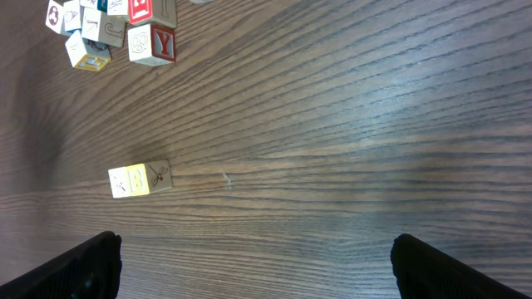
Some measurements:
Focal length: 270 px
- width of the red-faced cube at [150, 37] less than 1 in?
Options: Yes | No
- No
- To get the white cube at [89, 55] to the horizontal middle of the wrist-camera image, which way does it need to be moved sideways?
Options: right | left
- right
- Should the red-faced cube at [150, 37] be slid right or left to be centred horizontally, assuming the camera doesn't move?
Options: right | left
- right
